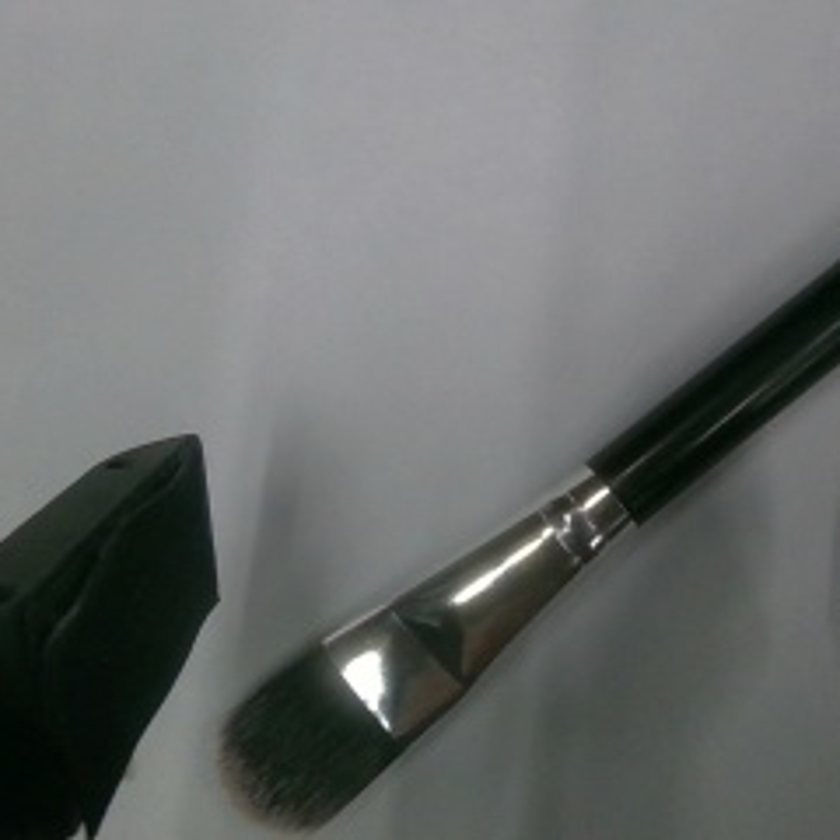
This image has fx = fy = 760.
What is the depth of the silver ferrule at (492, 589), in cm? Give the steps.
Real size ≈ 4.5 cm
Edge pixels: (361, 695), (610, 496)
Apparent size = √((610 − 361)² + (695 − 496)²) = 319 px
Distance from the camera = focal length × real size ÷ apparent size = 760 × 4.5 ÷ 319 = 10.7 cm
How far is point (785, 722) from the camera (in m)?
0.111
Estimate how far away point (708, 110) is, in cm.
12.1
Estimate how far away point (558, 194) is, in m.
0.120
